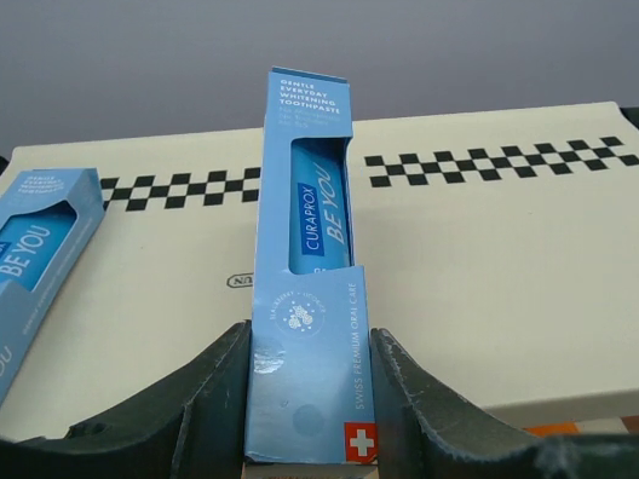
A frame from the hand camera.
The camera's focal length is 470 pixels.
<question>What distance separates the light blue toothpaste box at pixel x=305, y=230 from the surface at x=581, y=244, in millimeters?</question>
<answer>Approximately 175 mm.</answer>
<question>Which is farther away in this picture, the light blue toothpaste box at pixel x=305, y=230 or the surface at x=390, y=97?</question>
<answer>It would be the surface at x=390, y=97.</answer>
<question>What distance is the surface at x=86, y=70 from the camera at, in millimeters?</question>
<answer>384 mm.</answer>
